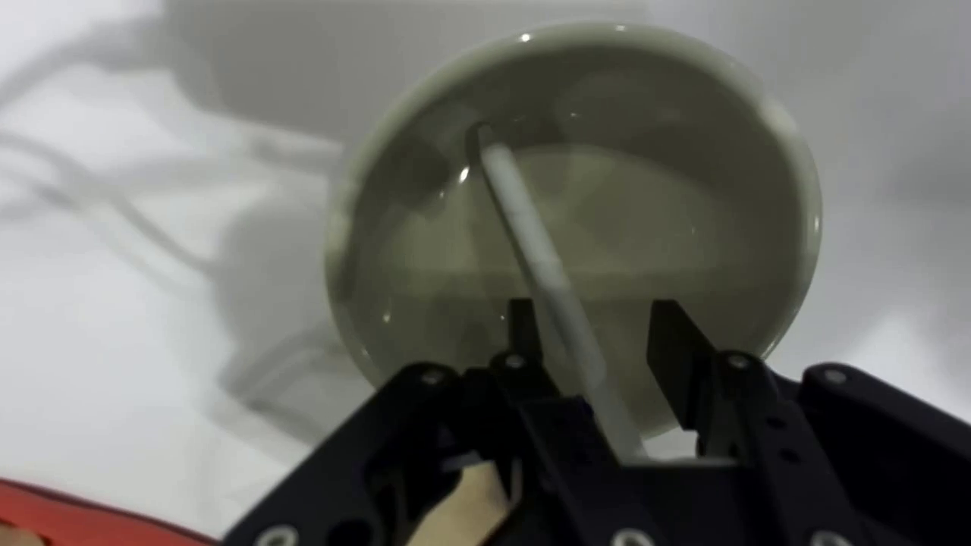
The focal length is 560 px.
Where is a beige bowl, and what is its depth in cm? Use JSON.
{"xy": [662, 152], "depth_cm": 18.4}
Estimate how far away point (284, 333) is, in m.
0.238
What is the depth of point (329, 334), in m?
0.239
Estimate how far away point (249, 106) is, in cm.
19.0
